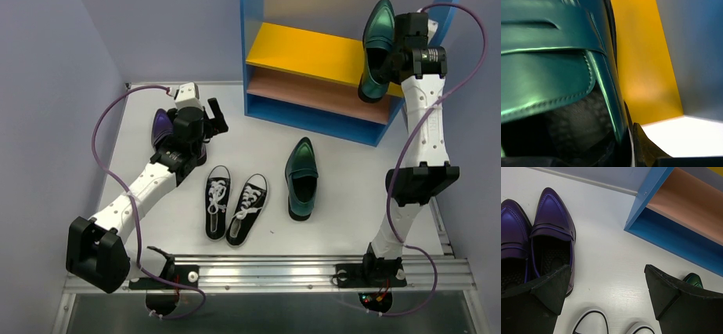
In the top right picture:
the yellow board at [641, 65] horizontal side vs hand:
Right.
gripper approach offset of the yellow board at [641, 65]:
83 mm.
